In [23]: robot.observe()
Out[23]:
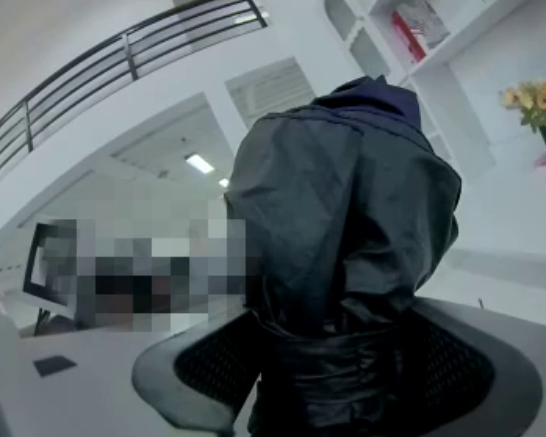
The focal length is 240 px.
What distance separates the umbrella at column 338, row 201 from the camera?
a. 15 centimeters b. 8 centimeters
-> b. 8 centimeters
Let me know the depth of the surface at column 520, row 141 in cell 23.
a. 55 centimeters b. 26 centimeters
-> a. 55 centimeters
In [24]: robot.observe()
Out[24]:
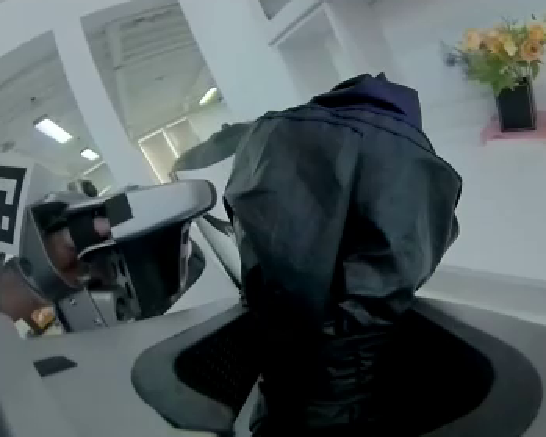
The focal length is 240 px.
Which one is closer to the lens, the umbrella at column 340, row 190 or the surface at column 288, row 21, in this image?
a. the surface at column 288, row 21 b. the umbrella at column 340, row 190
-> b. the umbrella at column 340, row 190
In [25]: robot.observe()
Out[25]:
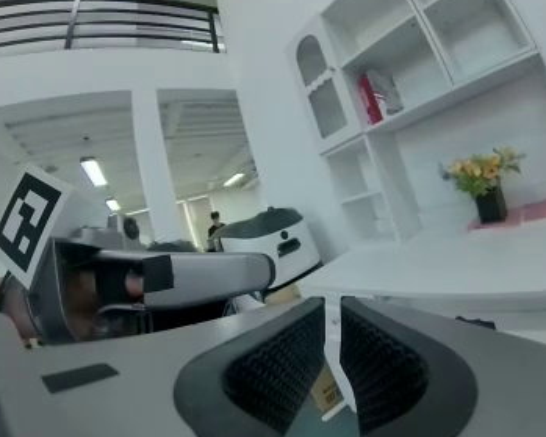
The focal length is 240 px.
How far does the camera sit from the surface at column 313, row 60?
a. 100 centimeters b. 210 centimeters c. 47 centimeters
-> a. 100 centimeters
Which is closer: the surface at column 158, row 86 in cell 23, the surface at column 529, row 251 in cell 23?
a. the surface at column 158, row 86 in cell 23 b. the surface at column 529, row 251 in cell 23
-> b. the surface at column 529, row 251 in cell 23
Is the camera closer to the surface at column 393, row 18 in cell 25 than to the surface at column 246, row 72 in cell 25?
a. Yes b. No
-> a. Yes
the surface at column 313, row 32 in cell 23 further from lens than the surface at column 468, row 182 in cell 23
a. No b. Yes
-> b. Yes
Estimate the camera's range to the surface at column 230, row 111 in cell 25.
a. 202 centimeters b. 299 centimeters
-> b. 299 centimeters
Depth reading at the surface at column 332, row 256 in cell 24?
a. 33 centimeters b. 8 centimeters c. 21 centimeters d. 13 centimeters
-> b. 8 centimeters
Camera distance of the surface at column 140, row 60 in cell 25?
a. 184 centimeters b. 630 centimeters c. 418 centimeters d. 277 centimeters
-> a. 184 centimeters
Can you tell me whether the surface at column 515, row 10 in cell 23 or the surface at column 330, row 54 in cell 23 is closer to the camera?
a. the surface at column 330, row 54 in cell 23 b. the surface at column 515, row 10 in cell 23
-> b. the surface at column 515, row 10 in cell 23
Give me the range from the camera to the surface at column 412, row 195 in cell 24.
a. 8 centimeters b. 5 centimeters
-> a. 8 centimeters
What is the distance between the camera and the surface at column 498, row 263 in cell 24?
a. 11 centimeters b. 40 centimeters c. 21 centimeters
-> c. 21 centimeters
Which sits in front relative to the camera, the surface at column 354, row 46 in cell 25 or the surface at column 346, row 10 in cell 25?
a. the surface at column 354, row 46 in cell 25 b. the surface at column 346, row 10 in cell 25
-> b. the surface at column 346, row 10 in cell 25
